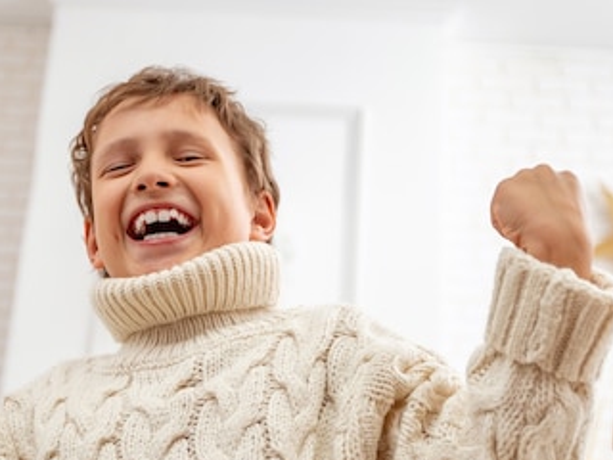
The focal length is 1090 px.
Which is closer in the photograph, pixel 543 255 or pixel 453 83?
pixel 543 255

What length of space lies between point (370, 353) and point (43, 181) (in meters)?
2.80

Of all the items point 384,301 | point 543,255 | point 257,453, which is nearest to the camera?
point 543,255

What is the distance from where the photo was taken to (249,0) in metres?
3.54

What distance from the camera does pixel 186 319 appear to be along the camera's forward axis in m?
0.97

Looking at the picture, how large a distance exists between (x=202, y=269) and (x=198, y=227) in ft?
0.35

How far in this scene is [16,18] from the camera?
383 cm

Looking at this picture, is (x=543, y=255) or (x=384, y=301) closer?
(x=543, y=255)

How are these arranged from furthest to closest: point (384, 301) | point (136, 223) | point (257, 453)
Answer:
1. point (384, 301)
2. point (136, 223)
3. point (257, 453)

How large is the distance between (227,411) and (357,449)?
114mm

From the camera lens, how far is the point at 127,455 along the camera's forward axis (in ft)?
2.79

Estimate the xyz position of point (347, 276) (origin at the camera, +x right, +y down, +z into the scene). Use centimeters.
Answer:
(13, 15, 342)

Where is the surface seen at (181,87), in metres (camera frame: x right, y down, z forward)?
(-0.13, -0.15, 1.14)

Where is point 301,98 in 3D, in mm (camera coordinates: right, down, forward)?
(-16, -425, 3528)

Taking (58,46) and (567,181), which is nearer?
(567,181)

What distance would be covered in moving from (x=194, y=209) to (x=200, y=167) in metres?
0.04

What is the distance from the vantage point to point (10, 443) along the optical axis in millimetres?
925

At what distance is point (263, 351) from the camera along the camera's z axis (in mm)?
900

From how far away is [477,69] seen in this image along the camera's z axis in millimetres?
3924

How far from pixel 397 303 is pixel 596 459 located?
902 mm

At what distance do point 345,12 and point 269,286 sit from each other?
2714 millimetres

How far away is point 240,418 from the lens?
2.76ft

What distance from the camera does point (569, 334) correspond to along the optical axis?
64 centimetres
